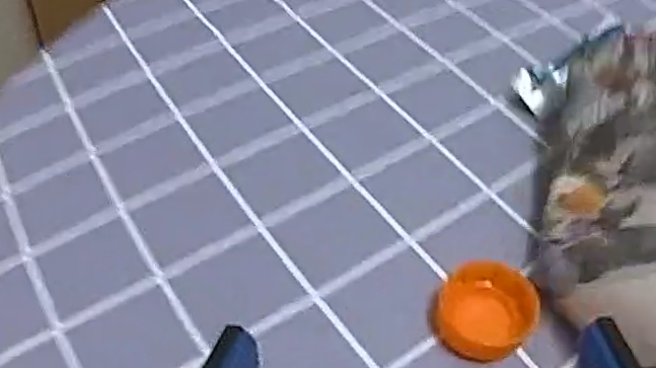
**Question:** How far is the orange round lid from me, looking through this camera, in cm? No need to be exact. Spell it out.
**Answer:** nineteen centimetres

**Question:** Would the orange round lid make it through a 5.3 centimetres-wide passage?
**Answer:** yes

